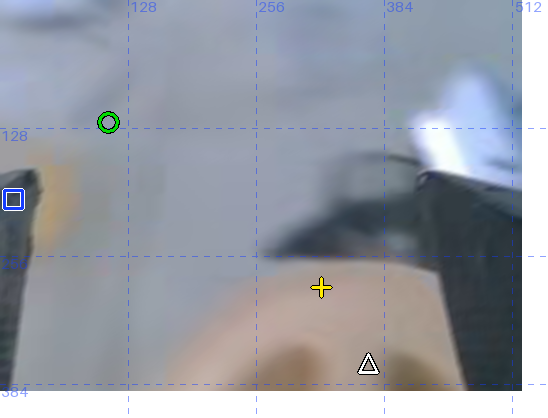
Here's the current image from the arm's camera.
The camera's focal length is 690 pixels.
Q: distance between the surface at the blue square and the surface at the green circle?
About 15.7 in
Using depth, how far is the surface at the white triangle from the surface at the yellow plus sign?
About 1.8 in
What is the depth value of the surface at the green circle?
About 18.8 in
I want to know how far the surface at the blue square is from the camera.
About 3.5 in
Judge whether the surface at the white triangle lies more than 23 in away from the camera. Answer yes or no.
No
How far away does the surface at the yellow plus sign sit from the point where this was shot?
About 8.8 in
